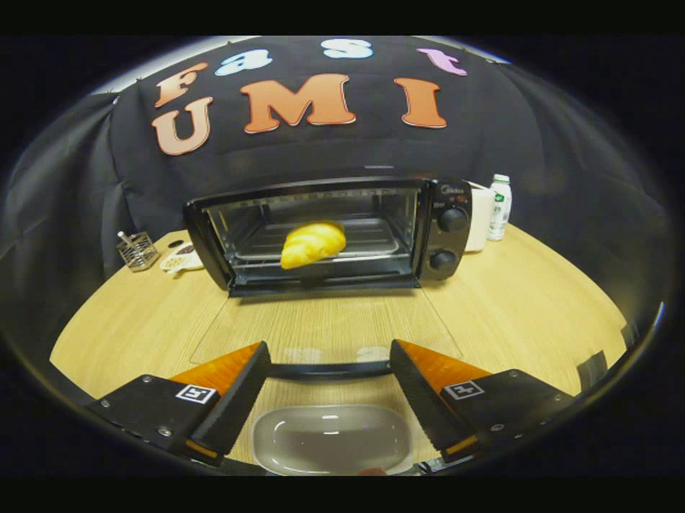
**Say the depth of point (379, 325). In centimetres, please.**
27.3 centimetres

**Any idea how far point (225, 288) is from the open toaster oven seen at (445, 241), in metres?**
0.320 metres

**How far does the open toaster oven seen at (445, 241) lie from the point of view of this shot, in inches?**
11.0 inches

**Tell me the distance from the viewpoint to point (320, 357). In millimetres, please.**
233 millimetres

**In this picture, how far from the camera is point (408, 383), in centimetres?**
10.9 centimetres

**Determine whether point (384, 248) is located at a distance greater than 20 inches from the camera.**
No

